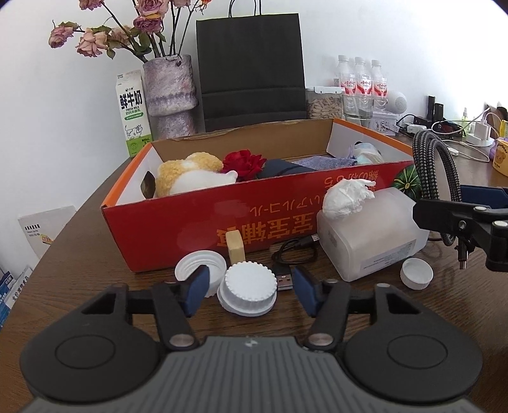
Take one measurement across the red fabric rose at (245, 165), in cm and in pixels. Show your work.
Real span: about 4.7 cm
Endpoints: (225, 157), (260, 172)
Span in pixels = sqrt((260 - 225)^2 + (172 - 157)^2) = 38 px
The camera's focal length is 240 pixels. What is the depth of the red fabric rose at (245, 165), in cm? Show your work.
Distance = focal length * real span / span in pixels = 240 * 4.7 / 38 = 29.7 cm
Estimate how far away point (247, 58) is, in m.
0.481
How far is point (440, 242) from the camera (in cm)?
19.3
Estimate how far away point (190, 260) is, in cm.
18.8
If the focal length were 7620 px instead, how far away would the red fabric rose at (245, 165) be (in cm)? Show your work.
Distance = focal length * real span / span in pixels = 7620 * 4.7 / 38 = 942.5 cm
